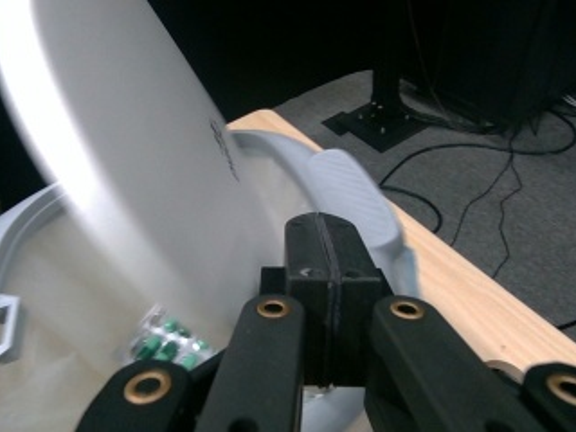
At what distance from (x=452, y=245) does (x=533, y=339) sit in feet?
3.250

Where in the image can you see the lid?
(121, 152)

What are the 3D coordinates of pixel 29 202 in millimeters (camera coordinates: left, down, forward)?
(144, -8, 212)

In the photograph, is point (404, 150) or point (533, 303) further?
point (404, 150)

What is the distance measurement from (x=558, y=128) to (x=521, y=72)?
407mm

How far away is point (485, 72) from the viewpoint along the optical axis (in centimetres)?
147.0

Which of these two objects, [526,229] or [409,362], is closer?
[409,362]

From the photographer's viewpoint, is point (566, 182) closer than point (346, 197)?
No

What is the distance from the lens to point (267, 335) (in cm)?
6.3

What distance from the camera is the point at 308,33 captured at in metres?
1.528

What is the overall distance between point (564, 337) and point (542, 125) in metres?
1.599

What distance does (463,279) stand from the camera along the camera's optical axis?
430 millimetres

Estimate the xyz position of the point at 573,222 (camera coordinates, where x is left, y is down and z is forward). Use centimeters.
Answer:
(-94.8, 2.1, 132.2)

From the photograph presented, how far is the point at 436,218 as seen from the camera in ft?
4.590

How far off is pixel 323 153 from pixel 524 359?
309 mm

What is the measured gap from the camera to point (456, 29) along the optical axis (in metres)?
1.421

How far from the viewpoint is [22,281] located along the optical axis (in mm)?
205

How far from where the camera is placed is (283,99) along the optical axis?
164.8 cm
